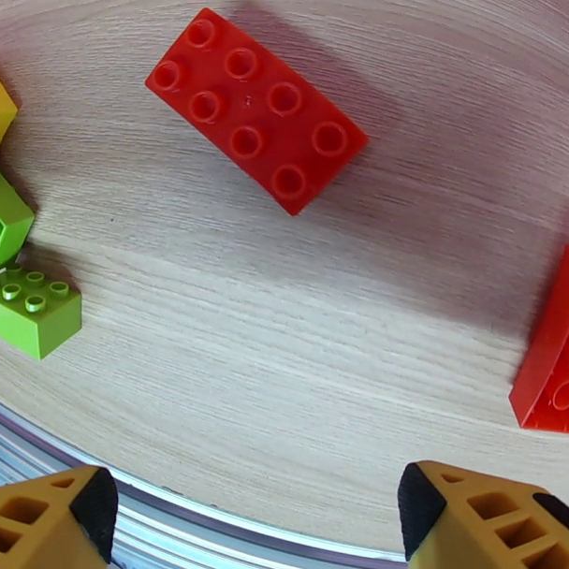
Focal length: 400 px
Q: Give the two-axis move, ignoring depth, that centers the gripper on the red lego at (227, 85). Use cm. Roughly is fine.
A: left by 1 centimetre, then up by 9 centimetres
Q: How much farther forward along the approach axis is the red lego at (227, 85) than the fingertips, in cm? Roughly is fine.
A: about 6 centimetres
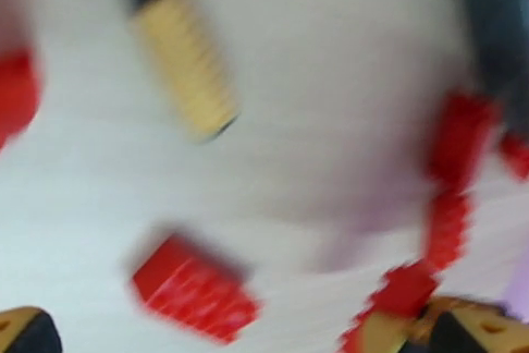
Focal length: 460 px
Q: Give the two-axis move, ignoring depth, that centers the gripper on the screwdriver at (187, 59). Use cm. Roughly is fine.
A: left by 2 centimetres, then up by 3 centimetres
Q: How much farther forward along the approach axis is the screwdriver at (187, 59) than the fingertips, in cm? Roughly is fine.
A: about 9 centimetres
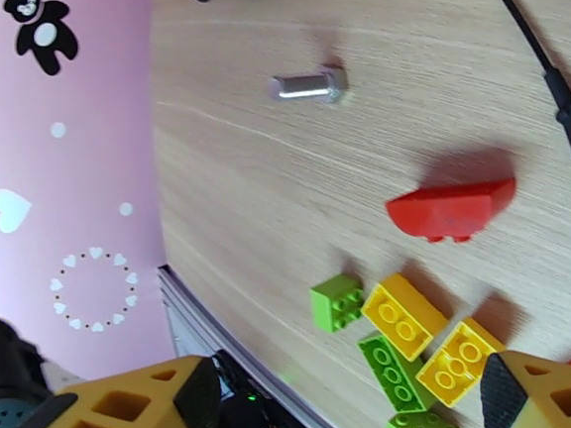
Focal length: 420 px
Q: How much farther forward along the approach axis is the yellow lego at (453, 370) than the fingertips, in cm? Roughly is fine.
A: about 9 centimetres
